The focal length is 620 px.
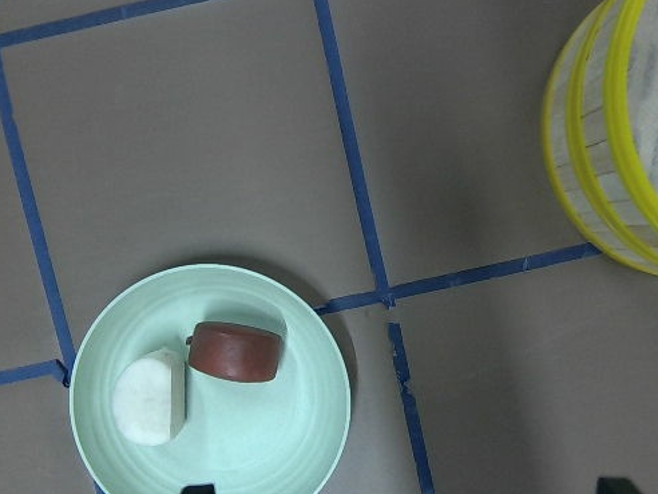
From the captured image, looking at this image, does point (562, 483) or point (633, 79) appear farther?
point (562, 483)

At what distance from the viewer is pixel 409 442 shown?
1.523 feet

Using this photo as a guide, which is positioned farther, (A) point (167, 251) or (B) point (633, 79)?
(A) point (167, 251)

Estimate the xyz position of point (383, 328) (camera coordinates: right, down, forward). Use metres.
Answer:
(0.041, 0.061, 0.463)

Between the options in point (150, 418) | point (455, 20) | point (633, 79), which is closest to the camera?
point (633, 79)

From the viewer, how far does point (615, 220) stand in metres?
0.376

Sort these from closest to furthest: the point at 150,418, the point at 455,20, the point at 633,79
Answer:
the point at 633,79
the point at 150,418
the point at 455,20

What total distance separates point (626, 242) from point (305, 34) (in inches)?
10.48

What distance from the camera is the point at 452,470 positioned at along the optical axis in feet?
1.520

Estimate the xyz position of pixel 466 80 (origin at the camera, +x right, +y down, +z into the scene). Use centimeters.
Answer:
(10.1, -12.1, 45.7)

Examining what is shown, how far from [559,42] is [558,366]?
23.9 cm

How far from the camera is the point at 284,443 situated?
18.17 inches

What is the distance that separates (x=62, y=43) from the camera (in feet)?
1.537

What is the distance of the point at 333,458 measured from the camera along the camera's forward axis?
44.3 cm

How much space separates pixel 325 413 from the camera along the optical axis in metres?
0.453

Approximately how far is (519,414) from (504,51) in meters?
0.270

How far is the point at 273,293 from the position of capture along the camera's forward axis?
448 millimetres

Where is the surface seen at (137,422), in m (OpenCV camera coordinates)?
(-0.132, 0.121, 0.427)

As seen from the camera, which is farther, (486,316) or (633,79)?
(486,316)

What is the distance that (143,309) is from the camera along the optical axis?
457 millimetres

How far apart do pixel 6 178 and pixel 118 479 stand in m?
0.238

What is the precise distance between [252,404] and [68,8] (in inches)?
12.59

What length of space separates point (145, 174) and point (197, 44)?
0.335 ft
